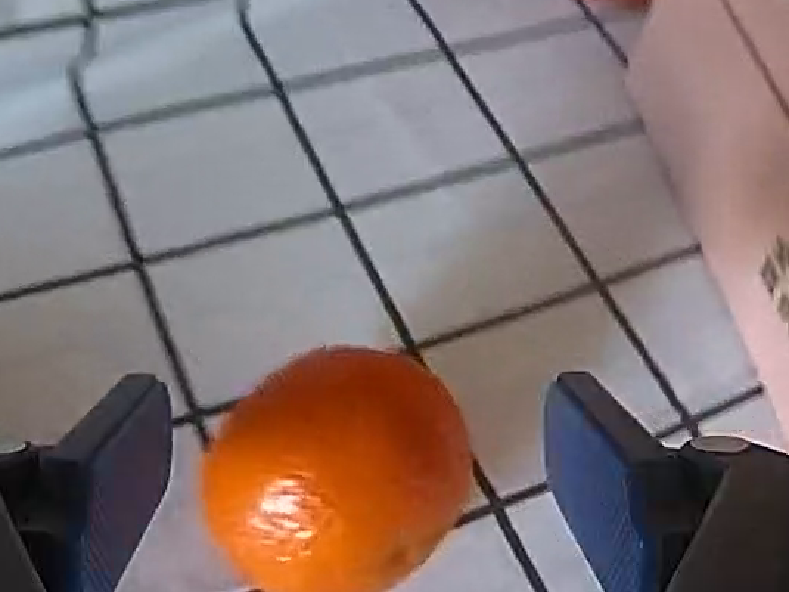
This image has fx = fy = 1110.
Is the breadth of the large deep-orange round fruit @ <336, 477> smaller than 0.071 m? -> Yes.
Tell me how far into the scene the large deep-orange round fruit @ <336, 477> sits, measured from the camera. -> 0.160 m.
